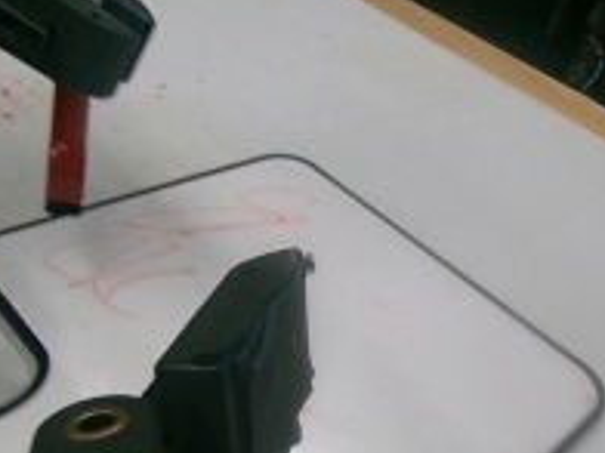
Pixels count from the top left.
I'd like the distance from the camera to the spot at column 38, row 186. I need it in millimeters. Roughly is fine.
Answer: roughly 316 mm
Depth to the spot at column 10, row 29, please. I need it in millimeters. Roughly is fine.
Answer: roughly 197 mm
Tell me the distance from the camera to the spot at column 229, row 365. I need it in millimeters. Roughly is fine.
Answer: roughly 74 mm
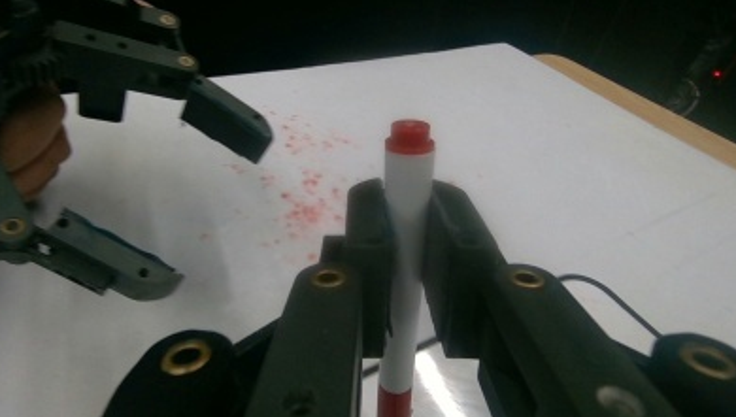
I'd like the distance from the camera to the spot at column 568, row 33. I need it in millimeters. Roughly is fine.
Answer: roughly 1236 mm
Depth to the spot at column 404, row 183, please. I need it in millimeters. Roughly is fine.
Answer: roughly 90 mm
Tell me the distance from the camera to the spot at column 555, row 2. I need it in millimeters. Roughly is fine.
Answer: roughly 1195 mm
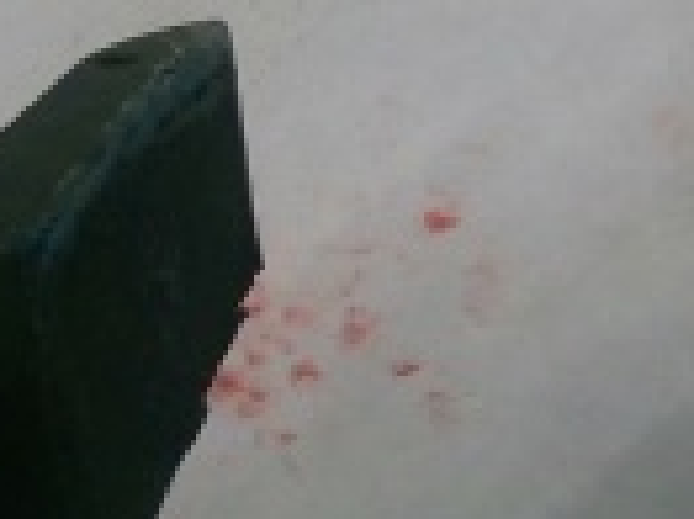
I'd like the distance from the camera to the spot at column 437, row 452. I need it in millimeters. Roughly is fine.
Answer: roughly 139 mm
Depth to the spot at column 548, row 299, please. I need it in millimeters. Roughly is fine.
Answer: roughly 143 mm
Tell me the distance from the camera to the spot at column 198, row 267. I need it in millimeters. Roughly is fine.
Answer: roughly 105 mm
